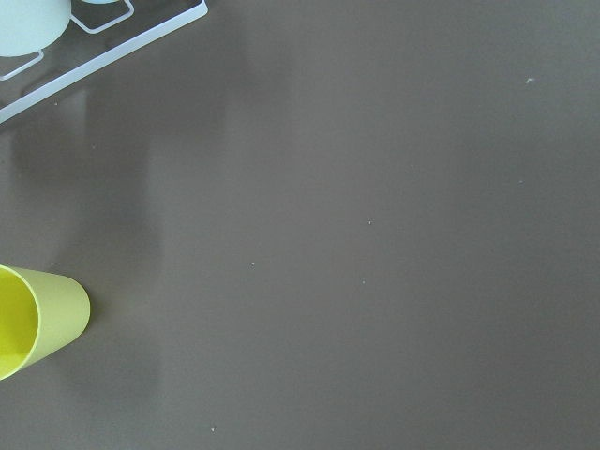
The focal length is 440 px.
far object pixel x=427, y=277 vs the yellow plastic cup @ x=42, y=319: pixel x=427, y=277
